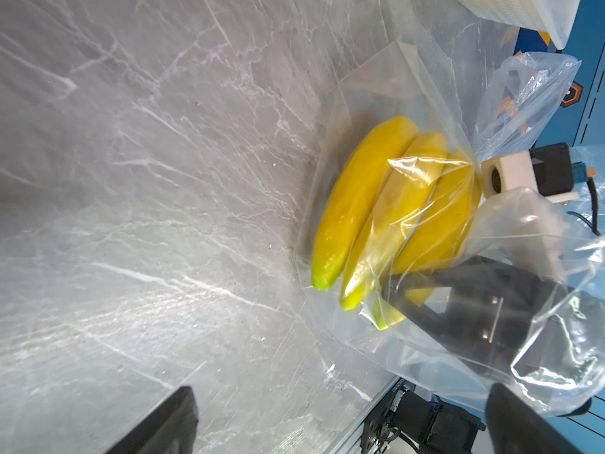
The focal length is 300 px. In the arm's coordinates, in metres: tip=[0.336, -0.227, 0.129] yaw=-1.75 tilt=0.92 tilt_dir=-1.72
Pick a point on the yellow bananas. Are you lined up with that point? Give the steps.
Yellow bananas: at (355, 202)
Going straight down, the gripper lands at: (173, 275)
Offset right in the picture: about 0.101 m
Offset up in the picture: about 0.018 m
Picture right, in the arm's axes = (cos(yaw), sin(yaw)) = (cos(-1.75), sin(-1.75)) = (-0.178, -0.984)
Picture up, in the arm's axes = (-sin(yaw), cos(yaw)) = (0.984, -0.178)
Move = offset right * picture right + offset up * picture up = 0.101 * (-0.178, -0.984) + 0.018 * (0.984, -0.178) = (0.000, -0.103) m
Target = tip + move = (0.336, -0.227) + (0.000, -0.103) = (0.336, -0.330) m
Distance to move = sqrt(0.000^2 + (-0.103)^2) = 0.103 m
Lined up (within 0.02 m)? 0.103 >= 0.02, so no
